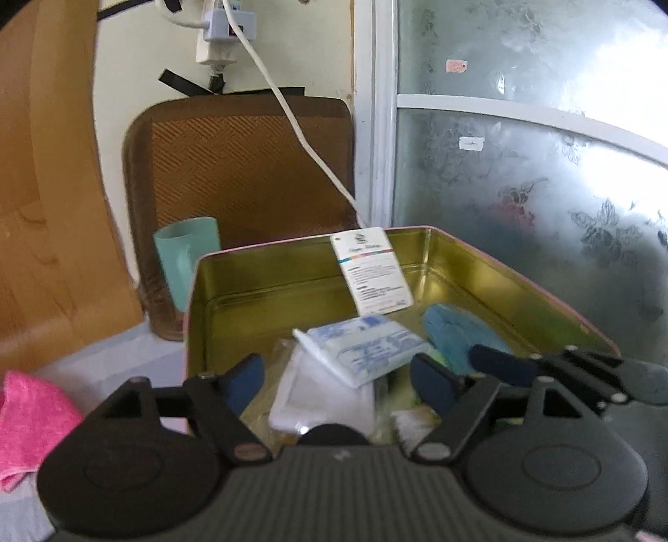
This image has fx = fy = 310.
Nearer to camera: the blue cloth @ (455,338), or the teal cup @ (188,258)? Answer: The blue cloth.
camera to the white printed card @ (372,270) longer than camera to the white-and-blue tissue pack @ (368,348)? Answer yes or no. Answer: Yes.
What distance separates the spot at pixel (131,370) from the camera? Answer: 25.1cm.
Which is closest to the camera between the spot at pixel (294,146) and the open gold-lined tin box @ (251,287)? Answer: The open gold-lined tin box @ (251,287).
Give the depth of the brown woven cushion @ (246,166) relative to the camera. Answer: 36.8cm.
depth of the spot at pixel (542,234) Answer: 32.7cm.
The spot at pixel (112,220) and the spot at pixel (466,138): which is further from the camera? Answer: The spot at pixel (466,138).
